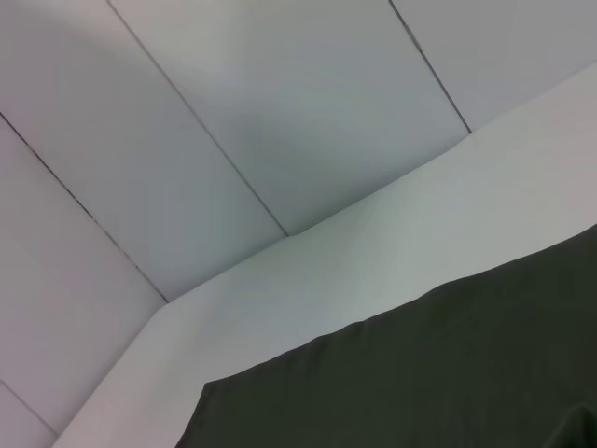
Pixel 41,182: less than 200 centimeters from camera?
yes
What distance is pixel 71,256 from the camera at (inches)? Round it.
46 inches
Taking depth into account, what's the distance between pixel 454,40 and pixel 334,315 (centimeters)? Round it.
46 centimeters
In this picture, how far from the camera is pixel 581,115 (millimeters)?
717 millimeters
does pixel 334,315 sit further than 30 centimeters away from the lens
yes
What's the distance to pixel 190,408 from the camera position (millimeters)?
738 millimeters
